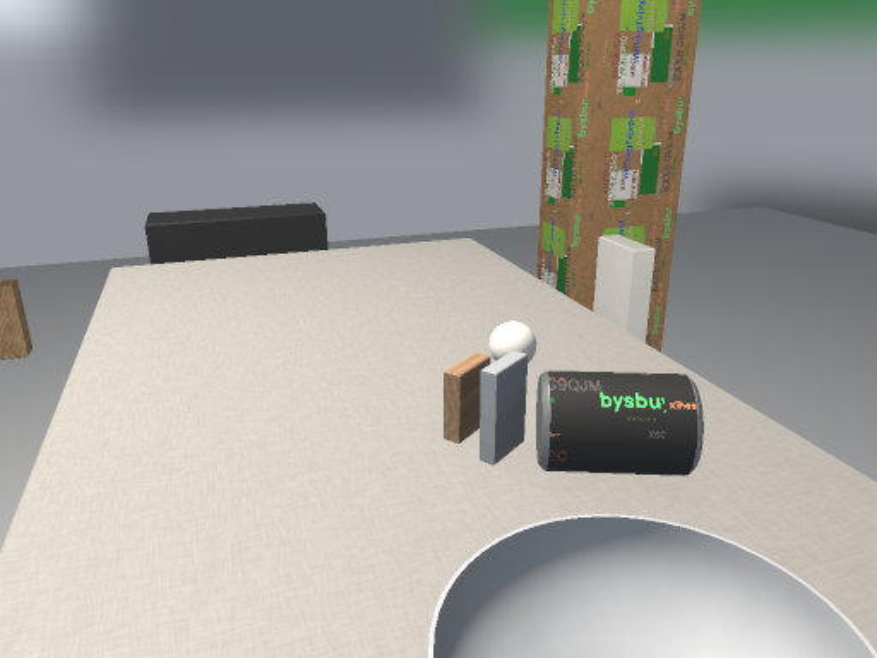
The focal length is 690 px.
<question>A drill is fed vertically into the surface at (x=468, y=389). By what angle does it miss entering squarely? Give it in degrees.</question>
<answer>roughly 90 deg</answer>
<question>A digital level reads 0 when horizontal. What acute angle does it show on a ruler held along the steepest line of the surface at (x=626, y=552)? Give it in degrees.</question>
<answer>roughly 74 deg</answer>
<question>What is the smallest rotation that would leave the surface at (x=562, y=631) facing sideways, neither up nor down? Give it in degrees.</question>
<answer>roughly 53 deg</answer>
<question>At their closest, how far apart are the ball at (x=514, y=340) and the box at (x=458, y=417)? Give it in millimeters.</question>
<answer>roughly 92 millimetres</answer>
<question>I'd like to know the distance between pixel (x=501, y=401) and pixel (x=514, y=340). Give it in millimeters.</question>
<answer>roughly 165 millimetres</answer>
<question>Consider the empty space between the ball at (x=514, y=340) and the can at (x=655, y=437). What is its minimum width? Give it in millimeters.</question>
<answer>roughly 124 millimetres</answer>
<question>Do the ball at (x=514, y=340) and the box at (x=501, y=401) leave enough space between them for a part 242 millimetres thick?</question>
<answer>no</answer>
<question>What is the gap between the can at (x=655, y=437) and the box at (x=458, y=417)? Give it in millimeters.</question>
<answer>roughly 48 millimetres</answer>
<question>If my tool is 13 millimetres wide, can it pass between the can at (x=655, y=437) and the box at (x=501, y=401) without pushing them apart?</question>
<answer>no</answer>
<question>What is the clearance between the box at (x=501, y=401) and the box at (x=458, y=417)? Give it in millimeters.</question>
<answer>roughly 26 millimetres</answer>
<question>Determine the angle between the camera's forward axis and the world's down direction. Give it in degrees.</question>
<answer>roughly 69 deg</answer>
